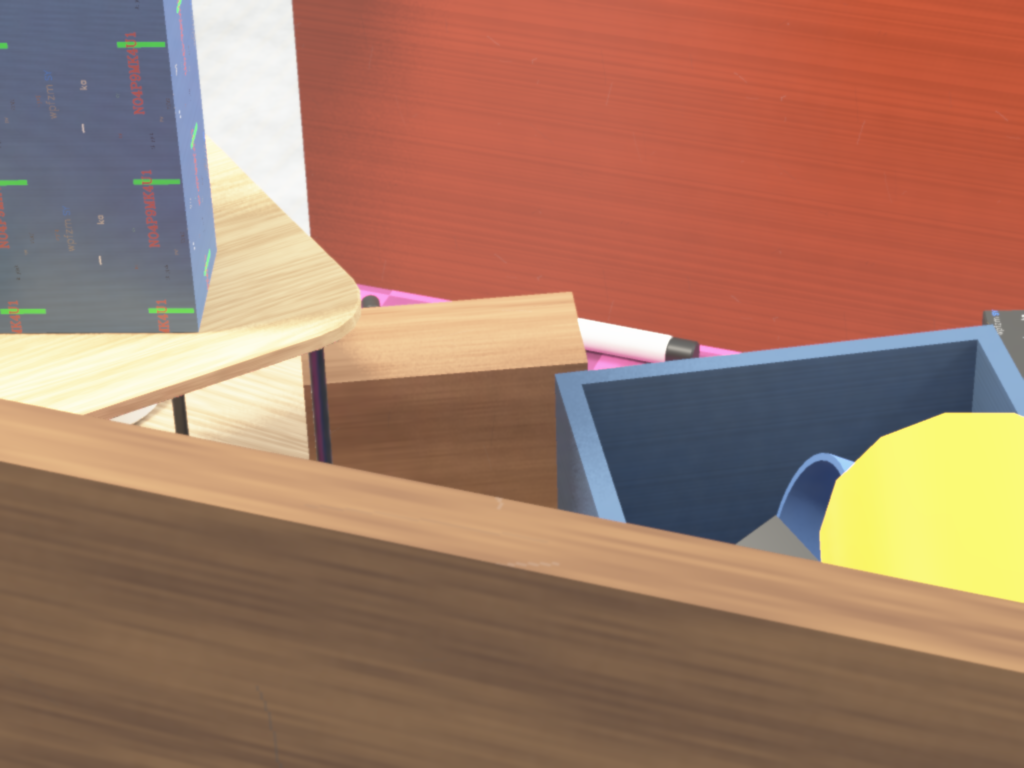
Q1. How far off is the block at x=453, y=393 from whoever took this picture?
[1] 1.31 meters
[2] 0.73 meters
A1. [1] 1.31 meters

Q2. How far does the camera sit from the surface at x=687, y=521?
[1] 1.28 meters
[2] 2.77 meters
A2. [1] 1.28 meters

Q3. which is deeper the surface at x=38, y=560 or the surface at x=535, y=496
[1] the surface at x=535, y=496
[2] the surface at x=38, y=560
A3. [1] the surface at x=535, y=496

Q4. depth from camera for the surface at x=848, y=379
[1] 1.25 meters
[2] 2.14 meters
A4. [1] 1.25 meters

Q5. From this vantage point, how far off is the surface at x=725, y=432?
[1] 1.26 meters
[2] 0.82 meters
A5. [1] 1.26 meters

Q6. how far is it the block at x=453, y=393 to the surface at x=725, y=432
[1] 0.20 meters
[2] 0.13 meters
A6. [2] 0.13 meters

